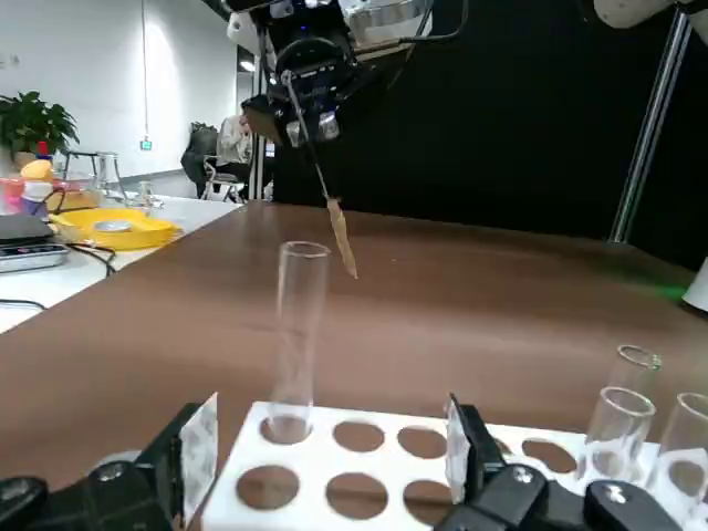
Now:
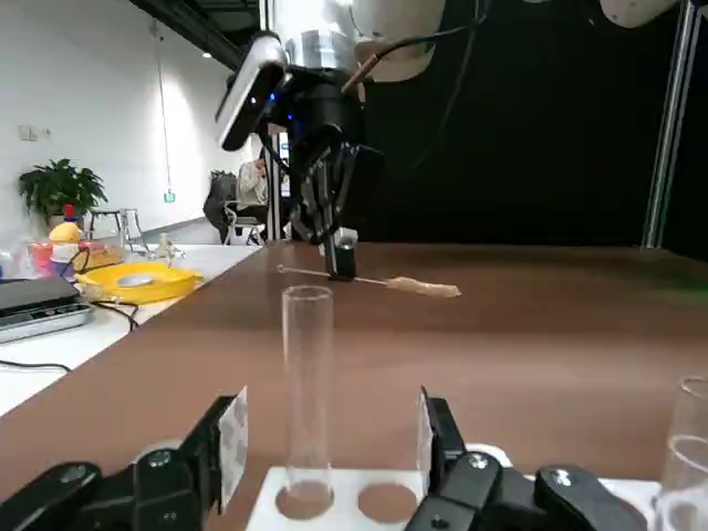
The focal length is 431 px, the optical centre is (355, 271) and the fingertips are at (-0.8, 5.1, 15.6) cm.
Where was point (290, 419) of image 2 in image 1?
[275, 365]
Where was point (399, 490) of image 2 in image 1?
[371, 427]
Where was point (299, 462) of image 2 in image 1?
[282, 400]
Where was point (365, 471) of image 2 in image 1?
[343, 410]
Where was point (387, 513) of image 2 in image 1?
[359, 444]
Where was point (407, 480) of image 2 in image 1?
[379, 420]
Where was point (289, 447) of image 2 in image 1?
[273, 387]
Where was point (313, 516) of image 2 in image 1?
[293, 441]
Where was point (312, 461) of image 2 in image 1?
[294, 401]
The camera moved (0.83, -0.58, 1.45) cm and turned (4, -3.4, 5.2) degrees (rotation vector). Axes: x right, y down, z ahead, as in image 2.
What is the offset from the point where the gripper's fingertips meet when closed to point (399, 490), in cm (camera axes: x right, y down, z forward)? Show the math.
Same point in image 1: (371, 427)
Lens distortion: small
With the camera's turn undone = (371, 427) rotated by (-4, 3.4, -5.2) degrees = (413, 459)
Disparity in y = 459 - 490 = -31 px
Pixels from centre = 459 - 271 = 188 px
Depth = (focal length · move down - pixels from centre · move ahead) / disparity = (431 · (-0.58) - 188 · 1.45) / (-31) = (-249.98 - 272.6) / (-31) = -522.58 / (-31) = 16.9 cm
Right of the camera = (x - centre x) · depth / focal length = (399 - 355) · 16.9 / 431 = 1.7 cm
Down from the camera = (y - centre y) · depth / focal length = (490 - 271) · 16.9 / 431 = 8.6 cm
Offset = (right, down, depth) - fingertips = (1.7, 8.6, 16.9) - (-0.8, 5.1, 15.6) = (2.5, 3.5, 1.3) cm
Between the fingers? no
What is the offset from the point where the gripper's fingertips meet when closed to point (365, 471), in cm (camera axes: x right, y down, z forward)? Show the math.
Same point in image 1: (343, 410)
Lens distortion: small
With the camera's turn undone = (343, 410) rotated by (-4, 3.4, -5.2) degrees = (383, 444)
Disparity in y = 444 - 471 = -27 px
Pixels from centre = 444 - 271 = 173 px
Depth = (focal length · move down - pixels from centre · move ahead) / disparity = (431 · (-0.58) - 173 · 1.45) / (-27) = (-249.98 - 250.85) / (-27) = -500.83 / (-27) = 18.5 cm
Right of the camera = (x - centre x) · depth / focal length = (365 - 355) · 18.5 / 431 = 0.4 cm
Down from the camera = (y - centre y) · depth / focal length = (471 - 271) · 18.5 / 431 = 8.6 cm
Offset = (right, down, depth) - fingertips = (0.4, 8.6, 18.5) - (-0.8, 5.1, 15.6) = (1.2, 3.5, 2.9) cm
Between the fingers? no
